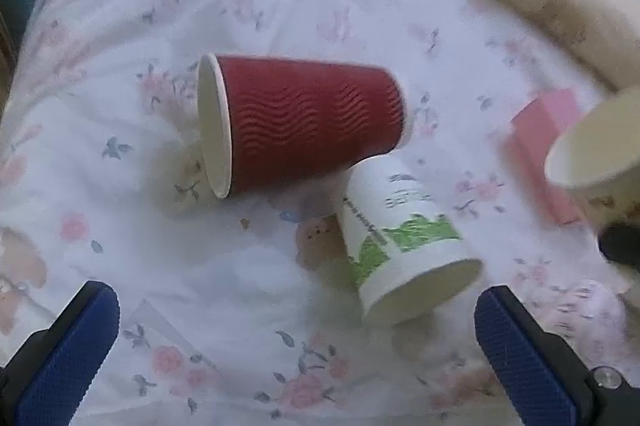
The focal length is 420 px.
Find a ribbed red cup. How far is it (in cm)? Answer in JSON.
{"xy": [279, 122], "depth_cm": 22.1}
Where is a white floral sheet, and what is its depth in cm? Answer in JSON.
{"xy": [242, 414], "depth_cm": 19.7}
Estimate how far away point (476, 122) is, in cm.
32.8
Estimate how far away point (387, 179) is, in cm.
22.7
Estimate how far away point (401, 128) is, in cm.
26.0
